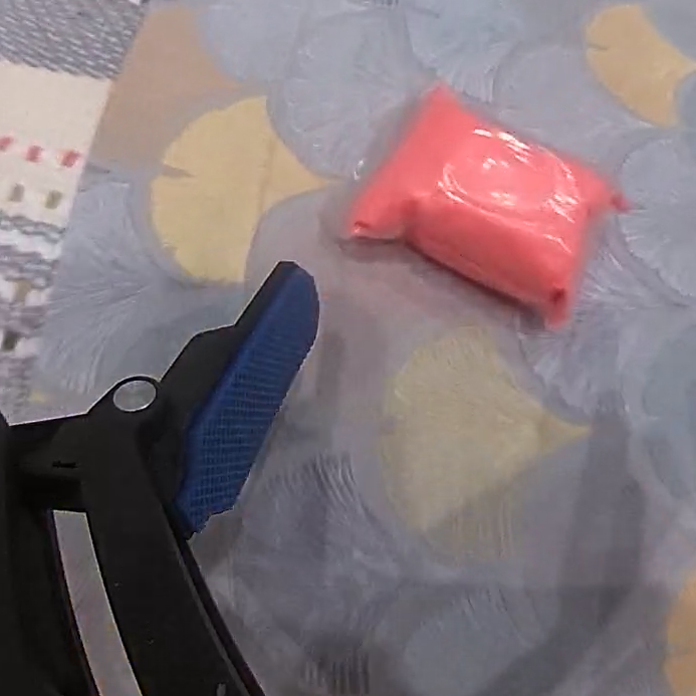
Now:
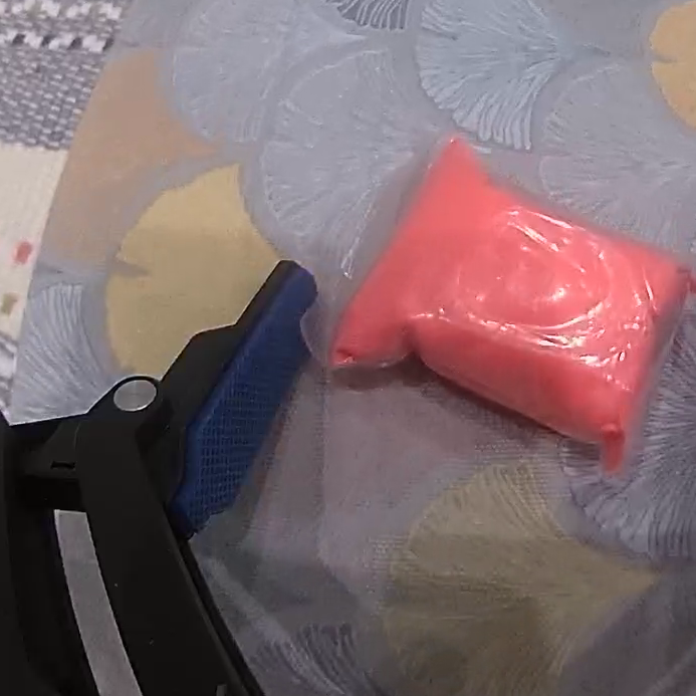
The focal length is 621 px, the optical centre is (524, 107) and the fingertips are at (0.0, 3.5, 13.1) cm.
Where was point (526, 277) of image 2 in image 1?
[496, 178]
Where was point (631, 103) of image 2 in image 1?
[570, 77]
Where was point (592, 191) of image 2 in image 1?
[538, 135]
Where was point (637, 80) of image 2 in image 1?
[575, 61]
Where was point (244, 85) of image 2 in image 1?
[269, 38]
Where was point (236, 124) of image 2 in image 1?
[263, 65]
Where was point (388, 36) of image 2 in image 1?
[385, 10]
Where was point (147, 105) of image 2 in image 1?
[184, 48]
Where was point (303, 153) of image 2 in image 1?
[319, 89]
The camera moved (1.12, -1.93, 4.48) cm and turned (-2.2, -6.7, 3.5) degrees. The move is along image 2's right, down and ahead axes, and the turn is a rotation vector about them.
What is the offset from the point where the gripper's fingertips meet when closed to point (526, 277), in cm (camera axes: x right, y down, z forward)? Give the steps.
In image 1: (496, 178)
Lens distortion: small
With the camera's turn undone = (496, 178) rotated by (2.2, 6.7, -3.5) degrees = (572, 153)
Disparity in y = 153 − 277 = -124 px
Pixels from centre = 153 − 107 = 46 px
Depth = (focal length × move down − pixels from centre × move ahead) ÷ disparity = (621 × (-1.93) − 46 × 4.48) ÷ (-124) = (-1198.53 − 206.08) ÷ (-124) = -1404.61 ÷ (-124) = 11.3 cm
Right of the camera = (x − centre x) × depth ÷ focal length = (526 − 524) × 11.3 ÷ 621 = 0.0 cm
Down from the camera = (y − centre y) × depth ÷ focal length = (277 − 107) × 11.3 ÷ 621 = 3.1 cm
Offset = (right, down, depth) − fingertips = (0.0, 3.1, 11.3) − (0.0, 3.5, 13.1) = (0.0, -0.4, -1.8) cm
Would closing now pinch that exact spot? yes
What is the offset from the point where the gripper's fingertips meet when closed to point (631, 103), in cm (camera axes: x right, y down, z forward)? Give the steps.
In image 1: (570, 77)
Lens distortion: small
With the camera's turn undone = (570, 77) rotated by (2.2, 6.7, -3.5) degrees = (641, 47)
Disparity in y = 47 − 103 = -56 px
Pixels from centre = 47 − 107 = -60 px
Depth = (focal length × move down − pixels from centre × move ahead) ÷ disparity = (621 × (-1.93) − (-60) × 4.48) ÷ (-56) = (-1198.53 − (-268.8)) ÷ (-56) = -929.73 ÷ (-56) = 16.6 cm
Right of the camera = (x − centre x) × depth ÷ focal length = (631 − 524) × 16.6 ÷ 621 = 2.9 cm
Down from the camera = (y − centre y) × depth ÷ focal length = (103 − 107) × 16.6 ÷ 621 = -0.1 cm
Offset = (right, down, depth) − fingertips = (2.9, -0.1, 16.6) − (0.0, 3.5, 13.1) = (2.9, -3.6, 3.5) cm
Would closing now pinch that exact spot? no
